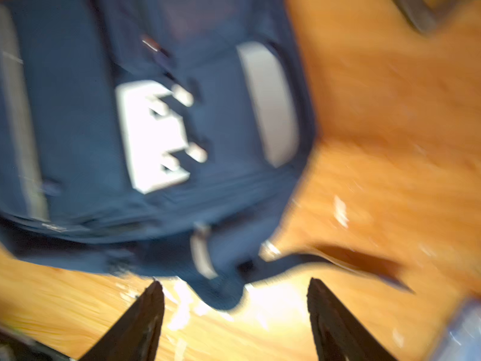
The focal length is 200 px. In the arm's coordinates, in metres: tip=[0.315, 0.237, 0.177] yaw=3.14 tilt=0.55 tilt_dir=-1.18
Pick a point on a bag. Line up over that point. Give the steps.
Bag: at (136, 131)
Spot straight below the gripper: (260, 232)
Offset right in the picture ≈ -0.134 m
Offset up in the picture ≈ 0.100 m
Picture right, in the arm's axes = (cos(yaw), sin(yaw)) = (cos(3.14), sin(3.14)) = (-1.000, 0.002)
Picture up, in the arm's axes = (-sin(yaw), cos(yaw)) = (-0.002, -1.000)
Move = offset right × picture right + offset up × picture up = -0.134 × (-1.000, 0.002) + 0.100 × (-0.002, -1.000) = (0.134, -0.100) m
Goal = tip + move = (0.315, 0.237) + (0.134, -0.100) = (0.449, 0.137) m
Length of the move = √(0.134² + (-0.100)²) = 0.167 m
Lined up already (within 0.02 m)? 0.167 ≥ 0.02, so no
